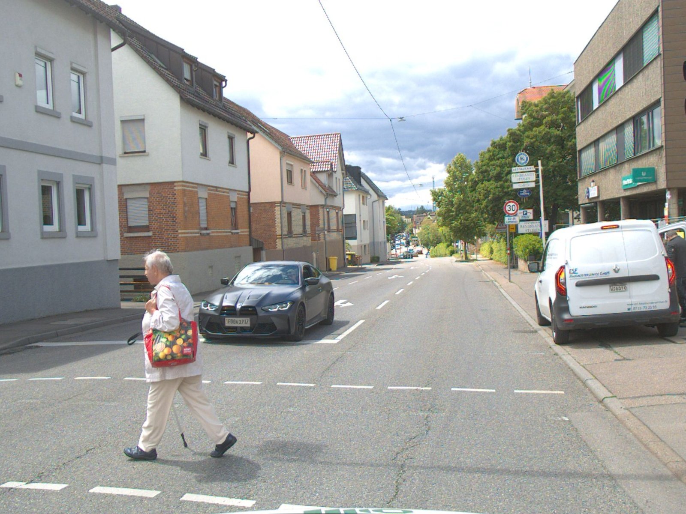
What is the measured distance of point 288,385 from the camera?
8.35 m

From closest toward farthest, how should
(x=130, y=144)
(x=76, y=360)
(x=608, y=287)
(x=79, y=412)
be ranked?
(x=79, y=412) < (x=608, y=287) < (x=76, y=360) < (x=130, y=144)

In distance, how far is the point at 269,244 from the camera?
138 feet

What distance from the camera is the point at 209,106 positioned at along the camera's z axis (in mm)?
29277

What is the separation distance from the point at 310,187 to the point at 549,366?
41369mm

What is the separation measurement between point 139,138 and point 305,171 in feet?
73.7

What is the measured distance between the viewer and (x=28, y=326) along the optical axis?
15.8 meters

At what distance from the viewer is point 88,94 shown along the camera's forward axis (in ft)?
65.6

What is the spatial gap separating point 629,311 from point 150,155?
2097 centimetres

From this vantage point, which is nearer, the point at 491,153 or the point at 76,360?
the point at 76,360

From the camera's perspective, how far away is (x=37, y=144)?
57.2 ft

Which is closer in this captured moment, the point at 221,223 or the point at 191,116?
the point at 191,116

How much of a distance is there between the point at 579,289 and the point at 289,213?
34.9 metres

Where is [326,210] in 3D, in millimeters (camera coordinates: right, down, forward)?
(-1338, -3605, 56289)

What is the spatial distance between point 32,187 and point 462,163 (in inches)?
2473

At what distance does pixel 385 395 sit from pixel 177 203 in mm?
20772

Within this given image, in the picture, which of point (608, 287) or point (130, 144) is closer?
point (608, 287)

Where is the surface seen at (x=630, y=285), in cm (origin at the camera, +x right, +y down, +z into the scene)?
(422, 40, 1033)

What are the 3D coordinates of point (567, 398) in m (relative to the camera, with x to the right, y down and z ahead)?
(2.36, 1.43, 7.39)

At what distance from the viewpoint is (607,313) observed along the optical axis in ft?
34.3

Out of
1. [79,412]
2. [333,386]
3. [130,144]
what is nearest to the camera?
[79,412]

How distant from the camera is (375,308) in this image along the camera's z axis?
19.2 metres

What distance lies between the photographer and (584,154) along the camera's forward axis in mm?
40371
